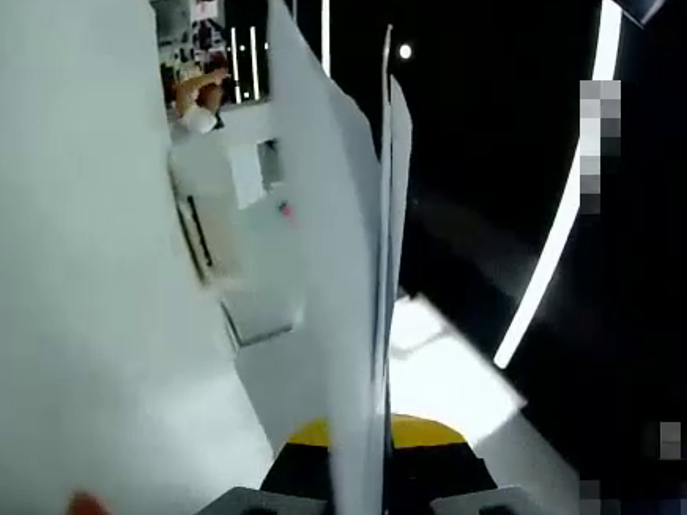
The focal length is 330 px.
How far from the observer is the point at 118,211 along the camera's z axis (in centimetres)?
21.9

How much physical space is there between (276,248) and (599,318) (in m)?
2.27

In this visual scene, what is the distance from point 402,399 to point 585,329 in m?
1.70

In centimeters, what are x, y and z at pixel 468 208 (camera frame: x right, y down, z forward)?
(114.6, -45.2, 287.5)

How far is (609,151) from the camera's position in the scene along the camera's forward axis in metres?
1.50

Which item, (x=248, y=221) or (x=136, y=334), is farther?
(x=248, y=221)

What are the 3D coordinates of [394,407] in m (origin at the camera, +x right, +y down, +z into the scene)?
(0.439, 1.331, 2.713)

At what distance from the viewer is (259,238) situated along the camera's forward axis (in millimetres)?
1343

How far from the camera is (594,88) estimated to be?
3.958ft

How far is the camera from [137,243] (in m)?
0.26

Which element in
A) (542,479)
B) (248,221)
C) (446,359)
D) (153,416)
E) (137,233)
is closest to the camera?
(153,416)

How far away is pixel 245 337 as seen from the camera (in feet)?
5.55

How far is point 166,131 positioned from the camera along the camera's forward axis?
29.91 inches

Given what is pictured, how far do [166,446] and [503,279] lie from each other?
9.945 ft

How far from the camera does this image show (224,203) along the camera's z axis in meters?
0.79

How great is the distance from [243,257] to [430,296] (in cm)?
329.3

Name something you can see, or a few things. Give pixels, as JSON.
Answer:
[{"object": "broad white sheet", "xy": [27, 288]}]

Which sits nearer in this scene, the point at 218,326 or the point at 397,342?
the point at 218,326
